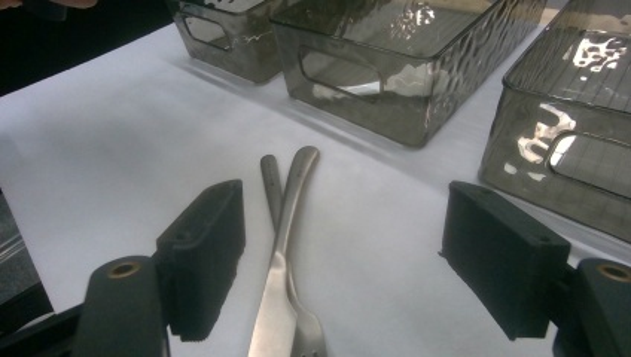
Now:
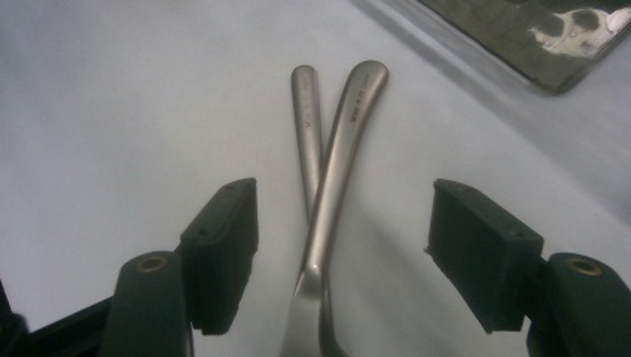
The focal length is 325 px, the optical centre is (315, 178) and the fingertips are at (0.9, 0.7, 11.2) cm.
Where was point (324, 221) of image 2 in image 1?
[286, 227]
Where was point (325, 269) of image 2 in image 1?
[287, 257]
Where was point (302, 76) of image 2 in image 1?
[267, 160]
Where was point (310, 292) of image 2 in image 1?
[277, 266]
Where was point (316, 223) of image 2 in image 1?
[280, 230]
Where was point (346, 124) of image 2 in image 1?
[294, 177]
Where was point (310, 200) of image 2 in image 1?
[276, 222]
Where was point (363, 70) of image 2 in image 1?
[303, 150]
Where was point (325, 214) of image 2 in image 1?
[286, 223]
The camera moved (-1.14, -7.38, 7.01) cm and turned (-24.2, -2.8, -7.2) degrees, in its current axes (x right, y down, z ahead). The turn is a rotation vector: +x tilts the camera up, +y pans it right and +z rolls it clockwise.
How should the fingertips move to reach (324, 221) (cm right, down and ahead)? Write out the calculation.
In image 1: (286, 227)
Lens distortion: small
With the camera's turn undone = (286, 227) rotated by (24.2, 2.8, 7.2) degrees = (304, 84)
Disparity in y = 84 − 221 = -137 px
Pixels from centre = 84 − 178 = -94 px
Depth = (focal length × move down − pixels from centre × move ahead) / disparity = (325 × (-7.38) − (-94) × 7.01) / (-137) = (-2398.5 − (-658.94)) / (-137) = -1739.56 / (-137) = 12.7 cm
Right of the camera = (x − centre x) × depth / focal length = (324 − 315) × 12.7 / 325 = 0.4 cm
Down from the camera = (y − centre y) × depth / focal length = (221 − 178) × 12.7 / 325 = 1.7 cm
Offset = (right, down, depth) − fingertips = (0.4, 1.7, 12.7) − (0.9, 0.7, 11.2) = (-0.5, 1.0, 1.5) cm
If I closed now, would that point be between the fingertips? maybe
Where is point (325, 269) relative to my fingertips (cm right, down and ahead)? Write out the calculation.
In image 1: (287, 257)
Lens distortion: small
With the camera's turn undone = (287, 257) rotated by (24.2, 2.8, 7.2) degrees = (302, 115)
Disparity in y = 115 − 269 = -154 px
Pixels from centre = 115 − 178 = -63 px
Depth = (focal length × move down − pixels from centre × move ahead) / disparity = (325 × (-7.38) − (-63) × 7.01) / (-154) = (-2398.5 − (-441.63)) / (-154) = -1956.87 / (-154) = 12.7 cm
Right of the camera = (x − centre x) × depth / focal length = (325 − 315) × 12.7 / 325 = 0.4 cm
Down from the camera = (y − centre y) × depth / focal length = (269 − 178) × 12.7 / 325 = 3.6 cm
Offset = (right, down, depth) − fingertips = (0.4, 3.6, 12.7) − (0.9, 0.7, 11.2) = (-0.5, 2.9, 1.5) cm
If I closed now, would that point be between the fingertips? no
